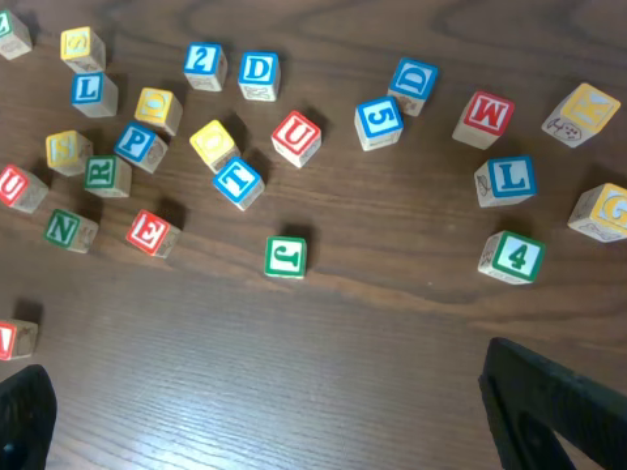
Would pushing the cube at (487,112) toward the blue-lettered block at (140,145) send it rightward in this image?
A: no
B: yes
A: no
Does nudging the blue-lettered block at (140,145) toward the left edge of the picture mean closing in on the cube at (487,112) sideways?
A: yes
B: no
B: no
